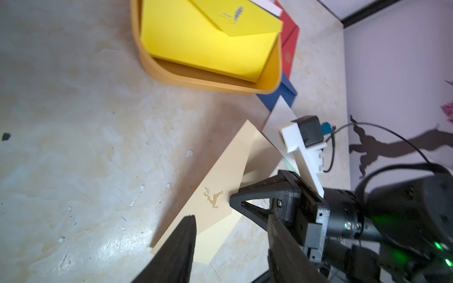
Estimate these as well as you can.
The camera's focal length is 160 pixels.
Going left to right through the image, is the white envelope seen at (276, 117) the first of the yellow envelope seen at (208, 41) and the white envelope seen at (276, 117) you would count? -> no
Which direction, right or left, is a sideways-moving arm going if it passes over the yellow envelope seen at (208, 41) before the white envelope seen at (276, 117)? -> right
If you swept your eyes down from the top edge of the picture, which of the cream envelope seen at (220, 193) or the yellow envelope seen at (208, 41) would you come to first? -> the yellow envelope
